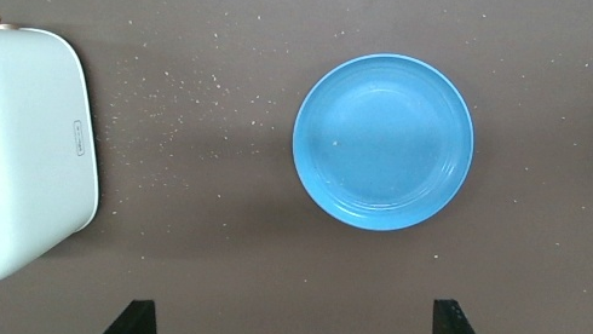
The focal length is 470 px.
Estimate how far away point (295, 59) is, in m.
0.522
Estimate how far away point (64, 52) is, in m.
0.489
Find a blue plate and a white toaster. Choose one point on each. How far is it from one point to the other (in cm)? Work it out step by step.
Blue plate: pixel (383, 138), depth ≈ 53.1 cm
White toaster: pixel (16, 176), depth ≈ 39.3 cm
Offset in the image plane ≈ 32.7 cm
Depth offset = 53.1 - 39.3 = 13.8 cm
Total distance = sqrt(offset in the image plane^2 + depth offset^2) = sqrt(32.7^2 + 13.8^2) = 35.5 cm
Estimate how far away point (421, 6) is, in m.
0.512
